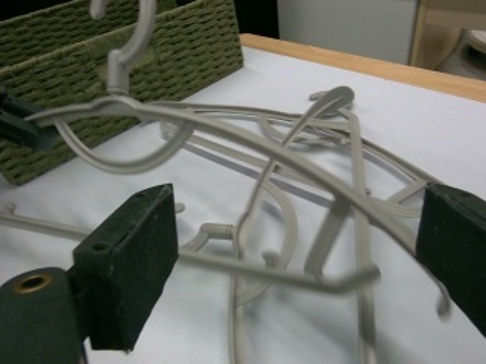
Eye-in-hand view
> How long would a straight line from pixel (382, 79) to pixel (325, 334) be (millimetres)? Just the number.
371
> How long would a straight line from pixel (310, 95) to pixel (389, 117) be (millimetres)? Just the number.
111
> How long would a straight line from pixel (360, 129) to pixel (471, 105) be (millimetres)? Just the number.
141
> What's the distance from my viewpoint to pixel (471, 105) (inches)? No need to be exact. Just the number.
15
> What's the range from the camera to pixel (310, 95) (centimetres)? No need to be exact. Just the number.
45
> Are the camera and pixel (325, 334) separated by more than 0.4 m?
no
